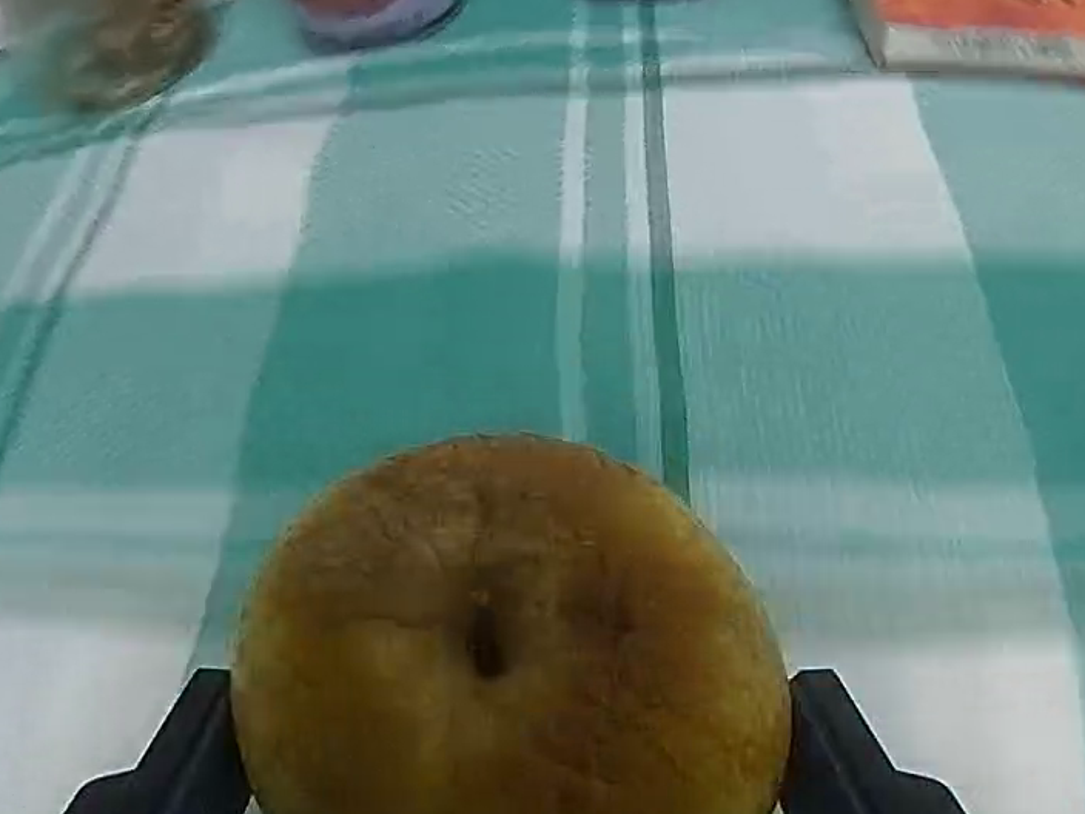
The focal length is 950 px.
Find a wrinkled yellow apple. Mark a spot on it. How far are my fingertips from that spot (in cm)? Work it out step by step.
Where the fingertips would meet: pixel (517, 704), depth: about 12.9 cm
Wrinkled yellow apple: pixel (507, 691), depth: about 8.5 cm
Ahead = object depth - fingertip depth = 8.5 - 12.9 = -4.4 cm
Right of the fingertips: about -0.1 cm
Down from the fingertips: about -1.4 cm
Distance = sqrt(ahead^2 + right^2 + down^2) = sqrt((-4.4)^2 + (-0.1)^2 + (-1.4)^2) = 4.6 cm
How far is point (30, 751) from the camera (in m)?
0.177
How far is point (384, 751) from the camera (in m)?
0.084
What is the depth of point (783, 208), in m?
0.232
